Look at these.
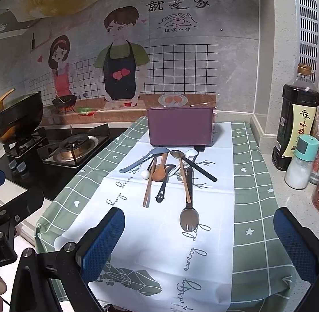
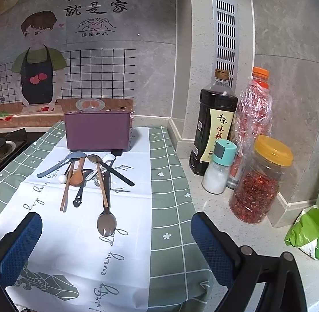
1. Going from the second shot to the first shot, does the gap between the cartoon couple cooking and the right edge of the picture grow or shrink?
shrink
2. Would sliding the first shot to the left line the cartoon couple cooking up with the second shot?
yes
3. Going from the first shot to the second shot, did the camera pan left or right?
right
